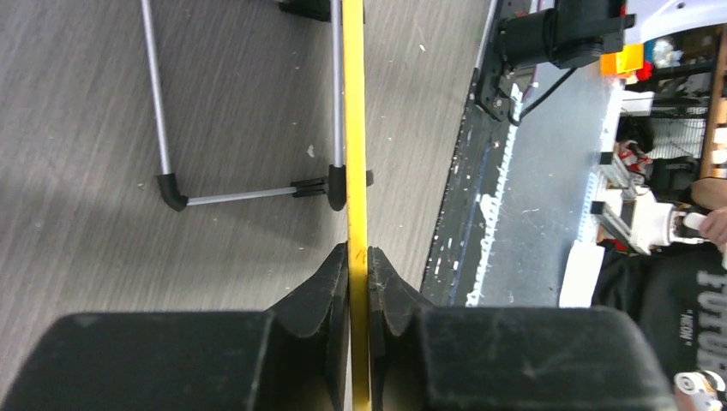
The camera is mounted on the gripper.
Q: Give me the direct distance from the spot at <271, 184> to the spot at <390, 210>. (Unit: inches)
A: Straight line: 5.5 in.
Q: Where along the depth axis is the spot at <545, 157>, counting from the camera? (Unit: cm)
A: About 62.9 cm from the camera.
